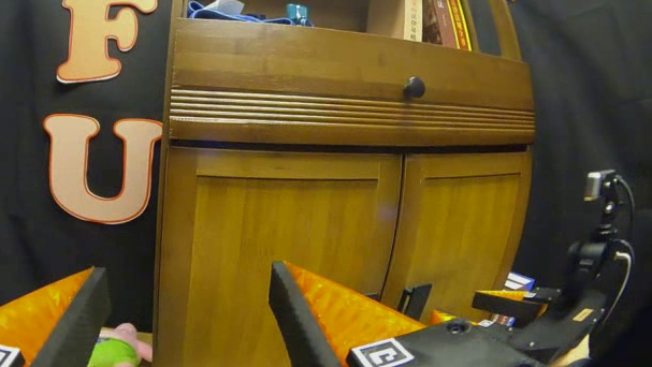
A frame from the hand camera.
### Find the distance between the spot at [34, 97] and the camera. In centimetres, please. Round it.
59 cm.

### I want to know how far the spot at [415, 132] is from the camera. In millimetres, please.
408 mm.

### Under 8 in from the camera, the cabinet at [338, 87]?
No.

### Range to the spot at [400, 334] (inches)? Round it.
4 in.

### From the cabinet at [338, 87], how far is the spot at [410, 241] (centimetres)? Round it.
24 cm.

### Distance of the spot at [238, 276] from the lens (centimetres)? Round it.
36 cm.

